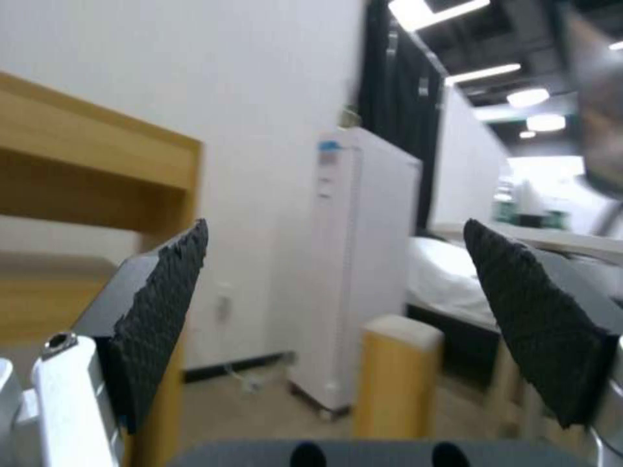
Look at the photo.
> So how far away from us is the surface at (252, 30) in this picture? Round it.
Around 5 ft.
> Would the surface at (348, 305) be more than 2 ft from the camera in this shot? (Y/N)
Y
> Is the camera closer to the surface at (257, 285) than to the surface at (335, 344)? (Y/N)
N
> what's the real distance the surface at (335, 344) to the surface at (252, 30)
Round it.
The distance is about 4 ft.
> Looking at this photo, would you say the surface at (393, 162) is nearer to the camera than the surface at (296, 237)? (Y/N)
Y
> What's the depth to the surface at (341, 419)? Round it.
5 ft or so.
